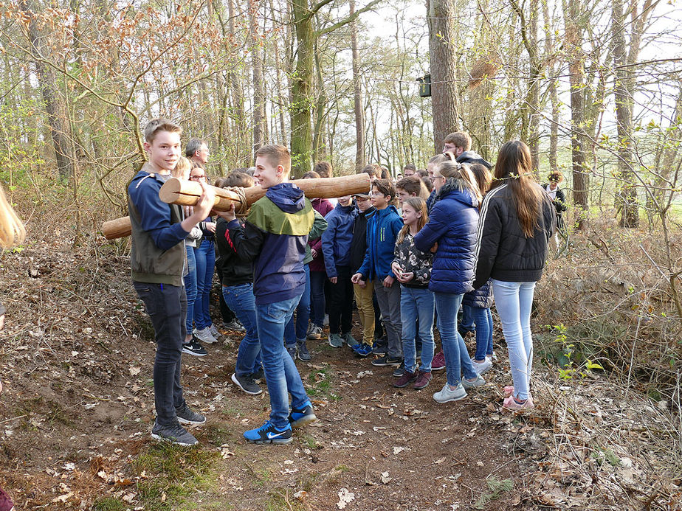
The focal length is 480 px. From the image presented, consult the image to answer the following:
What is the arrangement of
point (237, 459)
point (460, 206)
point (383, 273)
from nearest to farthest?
point (237, 459)
point (460, 206)
point (383, 273)

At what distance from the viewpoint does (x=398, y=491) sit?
356cm

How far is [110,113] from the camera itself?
704 cm

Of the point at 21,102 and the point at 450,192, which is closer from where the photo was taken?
the point at 450,192

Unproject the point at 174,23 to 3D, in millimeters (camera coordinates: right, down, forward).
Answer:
(-2135, -2982, 6160)

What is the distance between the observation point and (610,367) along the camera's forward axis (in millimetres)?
5227

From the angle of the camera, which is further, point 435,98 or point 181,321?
point 435,98

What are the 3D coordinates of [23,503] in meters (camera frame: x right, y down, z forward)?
(-2.05, 1.61, 3.11)

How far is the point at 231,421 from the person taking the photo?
4363 mm

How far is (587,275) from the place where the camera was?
5.70 m

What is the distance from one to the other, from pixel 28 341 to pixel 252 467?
120 inches

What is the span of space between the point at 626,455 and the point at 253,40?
9015 millimetres

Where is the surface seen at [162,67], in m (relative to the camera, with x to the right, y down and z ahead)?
(-2.40, -2.52, 6.43)

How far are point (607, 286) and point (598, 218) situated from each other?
1.40m

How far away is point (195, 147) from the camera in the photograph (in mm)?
5746

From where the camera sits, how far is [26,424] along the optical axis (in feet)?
13.2

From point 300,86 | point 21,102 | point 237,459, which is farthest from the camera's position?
point 300,86

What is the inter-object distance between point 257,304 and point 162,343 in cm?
78

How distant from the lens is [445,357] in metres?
4.75

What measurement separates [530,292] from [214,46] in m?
5.55

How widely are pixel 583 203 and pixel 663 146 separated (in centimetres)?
371

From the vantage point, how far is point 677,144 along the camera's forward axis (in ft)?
11.8

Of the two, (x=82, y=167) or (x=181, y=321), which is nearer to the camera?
(x=181, y=321)
